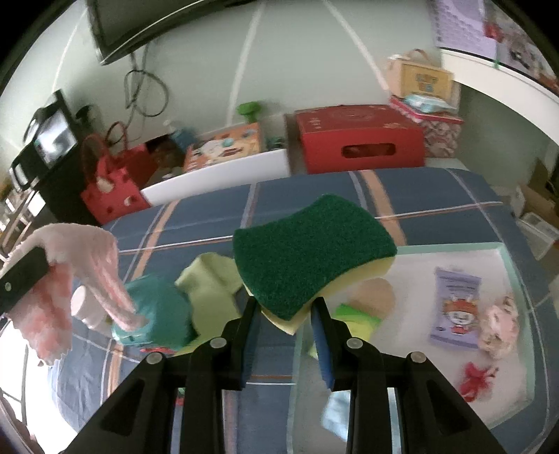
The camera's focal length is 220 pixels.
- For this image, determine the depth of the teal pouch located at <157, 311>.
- That's 7.3 in.
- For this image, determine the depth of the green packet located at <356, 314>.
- That's 7.8 in.
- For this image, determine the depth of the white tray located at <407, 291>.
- That's 8.7 in.
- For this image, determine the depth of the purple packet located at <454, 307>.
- That's 6.7 in.
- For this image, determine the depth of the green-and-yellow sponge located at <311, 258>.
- That's 4.8 in.
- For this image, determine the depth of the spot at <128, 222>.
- That's 18.2 in.
